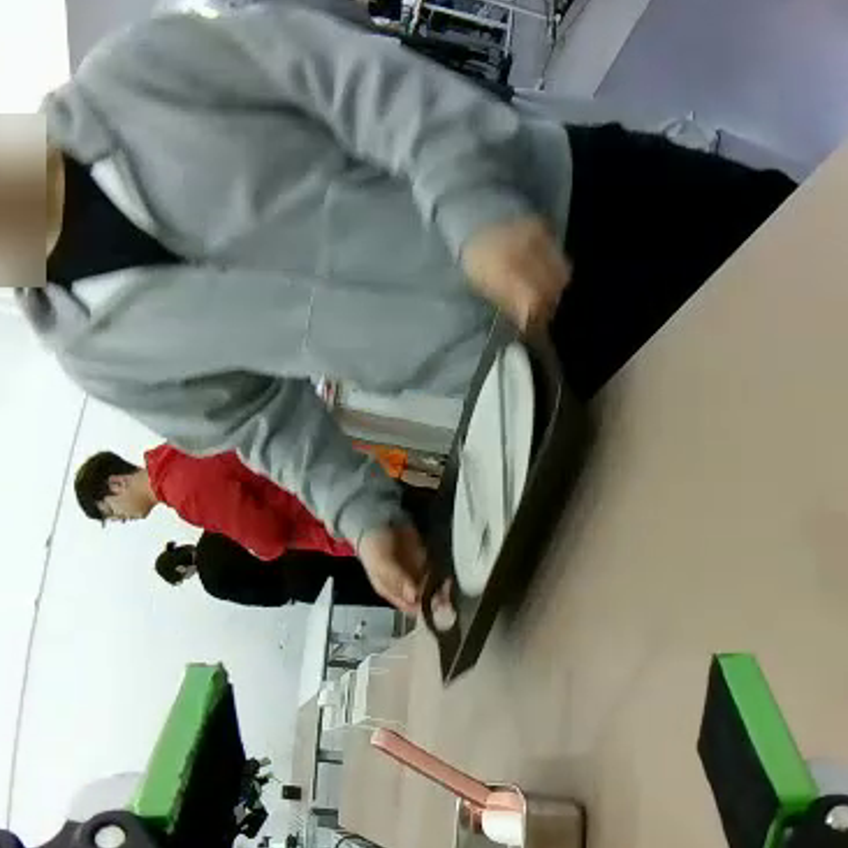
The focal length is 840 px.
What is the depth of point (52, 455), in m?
4.744
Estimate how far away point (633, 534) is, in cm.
64.1
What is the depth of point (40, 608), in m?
4.495
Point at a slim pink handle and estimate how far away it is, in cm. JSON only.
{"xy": [418, 758], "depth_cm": 65.2}
